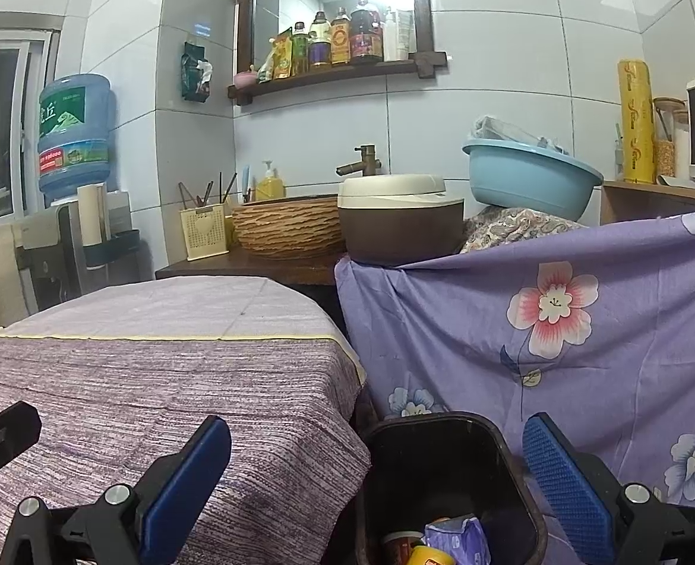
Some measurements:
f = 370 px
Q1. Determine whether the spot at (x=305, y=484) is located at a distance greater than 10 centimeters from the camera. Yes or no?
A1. yes

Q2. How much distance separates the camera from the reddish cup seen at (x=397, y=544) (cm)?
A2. around 50.0 centimeters

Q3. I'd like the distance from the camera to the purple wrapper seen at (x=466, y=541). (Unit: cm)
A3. around 43.7 centimeters

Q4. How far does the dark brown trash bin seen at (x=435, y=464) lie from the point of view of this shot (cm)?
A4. around 53.1 centimeters

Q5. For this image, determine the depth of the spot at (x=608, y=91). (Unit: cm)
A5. around 82.4 centimeters

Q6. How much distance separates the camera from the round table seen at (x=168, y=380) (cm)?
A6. around 36.2 centimeters

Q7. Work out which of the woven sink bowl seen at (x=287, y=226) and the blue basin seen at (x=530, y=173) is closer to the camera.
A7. the blue basin

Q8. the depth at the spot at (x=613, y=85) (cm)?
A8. around 81.1 centimeters

